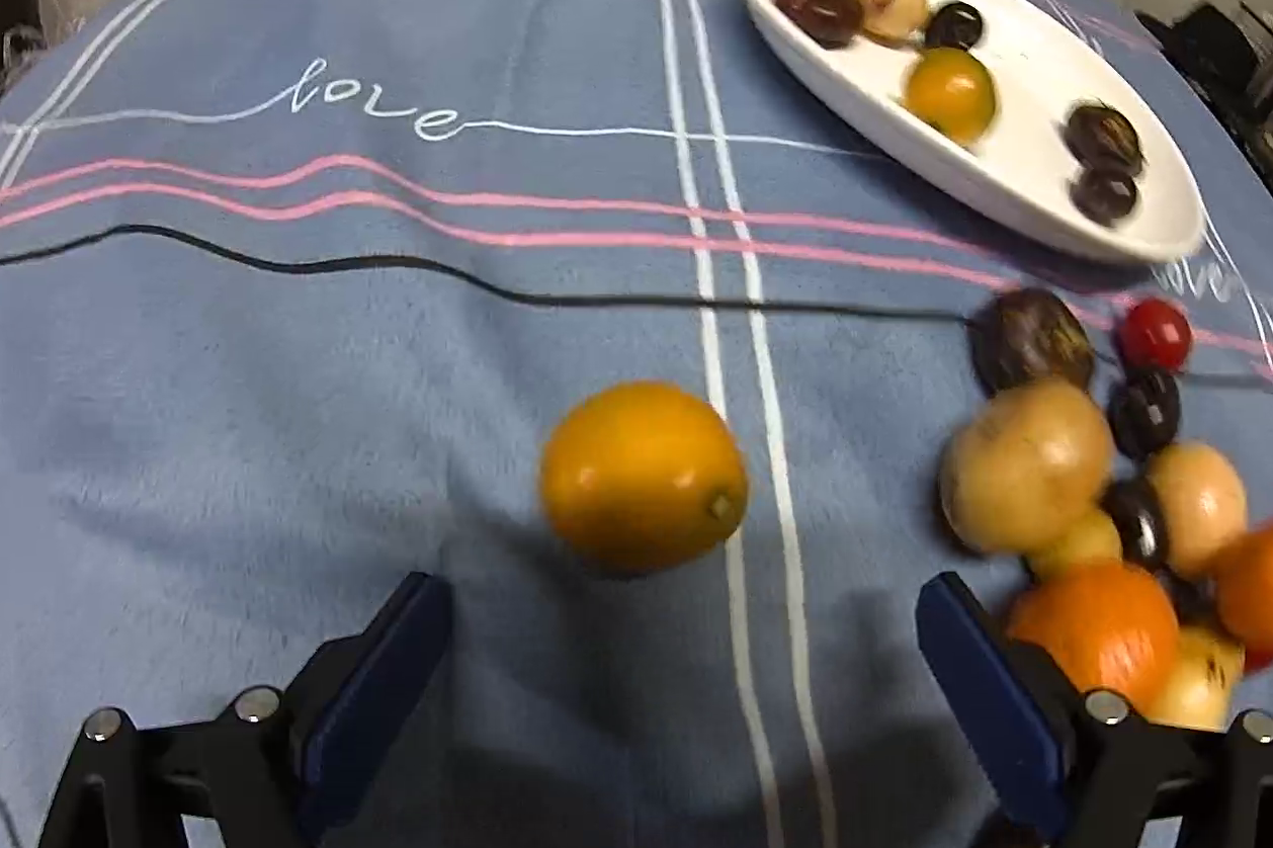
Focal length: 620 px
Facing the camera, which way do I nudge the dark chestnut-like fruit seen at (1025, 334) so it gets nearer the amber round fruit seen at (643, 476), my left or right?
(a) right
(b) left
(a)
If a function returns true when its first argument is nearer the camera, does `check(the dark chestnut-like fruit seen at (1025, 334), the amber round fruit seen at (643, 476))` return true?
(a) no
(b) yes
(a)
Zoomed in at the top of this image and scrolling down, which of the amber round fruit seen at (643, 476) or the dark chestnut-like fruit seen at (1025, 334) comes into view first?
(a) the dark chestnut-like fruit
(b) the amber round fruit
(a)
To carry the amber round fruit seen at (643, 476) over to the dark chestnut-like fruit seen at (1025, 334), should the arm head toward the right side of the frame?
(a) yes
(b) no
(a)
